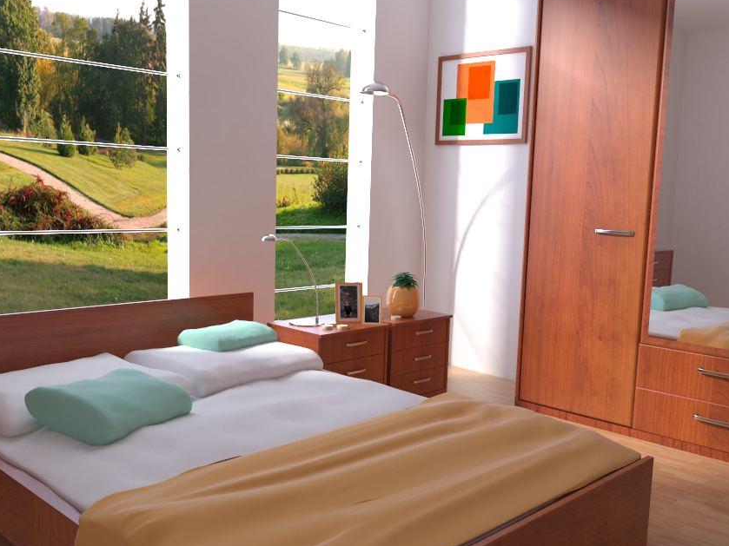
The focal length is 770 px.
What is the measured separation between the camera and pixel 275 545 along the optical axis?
1587 millimetres

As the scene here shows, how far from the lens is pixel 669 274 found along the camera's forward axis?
127 inches

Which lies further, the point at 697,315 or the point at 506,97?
the point at 506,97

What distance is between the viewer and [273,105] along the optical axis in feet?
12.8

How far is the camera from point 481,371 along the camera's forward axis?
4.52 metres

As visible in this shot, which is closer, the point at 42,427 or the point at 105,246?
the point at 42,427

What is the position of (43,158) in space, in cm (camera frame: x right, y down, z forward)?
(-213, -76, 519)

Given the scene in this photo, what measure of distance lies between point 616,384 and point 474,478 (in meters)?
1.70

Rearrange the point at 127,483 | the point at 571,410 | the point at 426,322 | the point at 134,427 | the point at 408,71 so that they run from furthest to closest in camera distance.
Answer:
the point at 408,71 → the point at 426,322 → the point at 571,410 → the point at 134,427 → the point at 127,483

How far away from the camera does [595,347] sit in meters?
3.48

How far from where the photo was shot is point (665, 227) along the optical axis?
3221 mm

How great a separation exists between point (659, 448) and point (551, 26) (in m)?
1.95

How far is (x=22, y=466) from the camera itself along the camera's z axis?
6.85ft

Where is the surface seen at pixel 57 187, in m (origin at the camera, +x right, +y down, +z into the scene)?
(-2.07, -0.57, 5.27)

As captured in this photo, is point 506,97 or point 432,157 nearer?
point 506,97

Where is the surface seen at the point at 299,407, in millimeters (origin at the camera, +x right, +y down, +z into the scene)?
(-221, 457, 2609)

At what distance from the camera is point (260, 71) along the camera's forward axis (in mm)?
3825

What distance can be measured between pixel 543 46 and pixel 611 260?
1.05 metres

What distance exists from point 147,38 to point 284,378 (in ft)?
11.4

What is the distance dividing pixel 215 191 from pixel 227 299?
0.56m

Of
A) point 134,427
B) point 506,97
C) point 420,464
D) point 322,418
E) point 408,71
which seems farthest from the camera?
point 408,71

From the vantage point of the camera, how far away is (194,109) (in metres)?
3.59

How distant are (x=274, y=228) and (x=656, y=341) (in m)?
1.93
